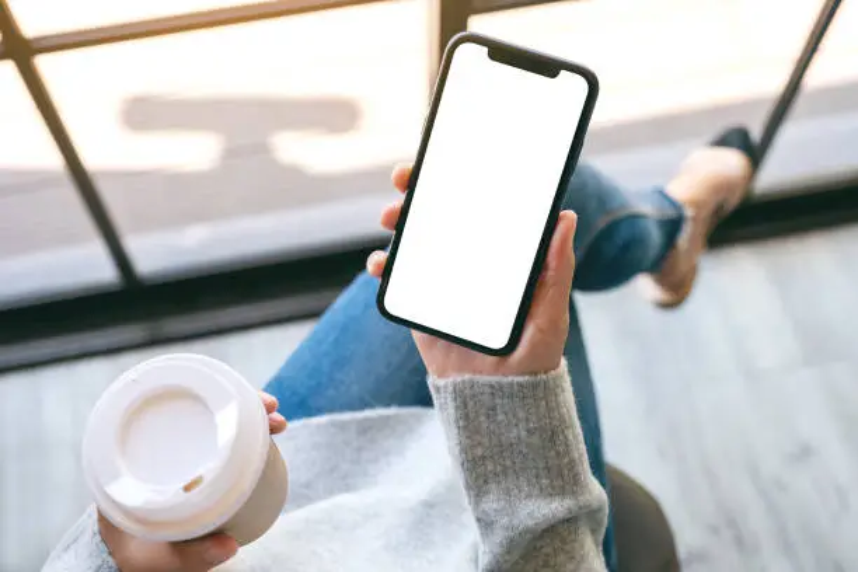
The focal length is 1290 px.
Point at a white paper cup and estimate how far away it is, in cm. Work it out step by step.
Position in the image: (184, 453)
Endpoints: (94, 408), (283, 504)
Apparent span = √((283 − 94)² + (504 − 408)²) = 212 px
True span ≈ 8.7 cm
Depth = focal length × true span / apparent span = 1290 × 8.7 / 212 = 52.9 cm
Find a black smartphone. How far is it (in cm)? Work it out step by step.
Position in the image: (487, 191)
Endpoints: (442, 337), (526, 51)
Apparent span = √((526 − 442)² + (337 − 51)²) = 298 px
True span ≈ 14.9 cm
Depth = focal length × true span / apparent span = 1290 × 14.9 / 298 = 64.5 cm
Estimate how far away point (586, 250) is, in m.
0.790
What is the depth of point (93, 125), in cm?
97.1
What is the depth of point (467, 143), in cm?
64.5
